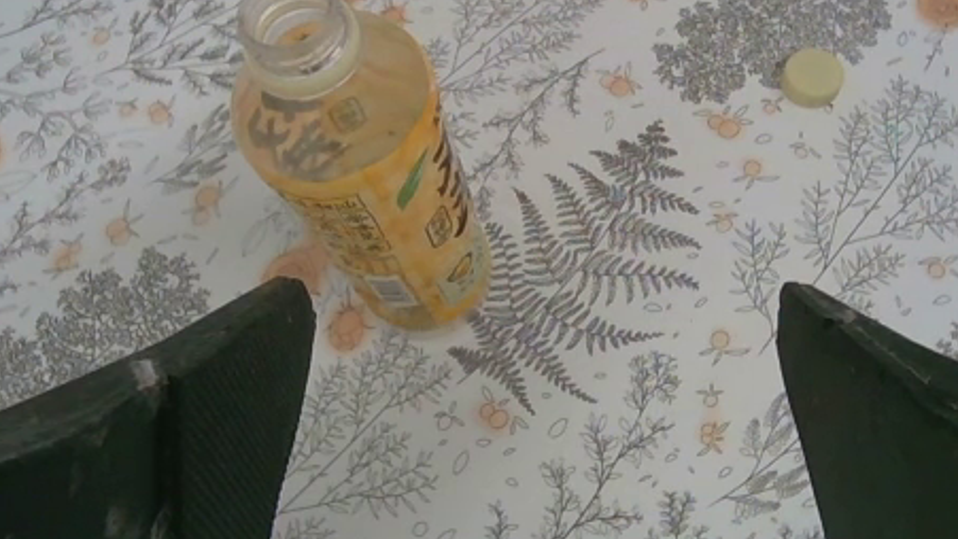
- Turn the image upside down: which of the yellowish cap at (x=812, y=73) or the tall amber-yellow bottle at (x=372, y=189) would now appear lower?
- the yellowish cap
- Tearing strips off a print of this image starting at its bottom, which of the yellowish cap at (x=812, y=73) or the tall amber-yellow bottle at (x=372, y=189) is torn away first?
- the tall amber-yellow bottle
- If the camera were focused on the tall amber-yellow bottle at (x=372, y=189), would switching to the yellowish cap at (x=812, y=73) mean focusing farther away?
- yes
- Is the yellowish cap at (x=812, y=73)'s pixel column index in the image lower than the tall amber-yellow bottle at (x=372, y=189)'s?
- no
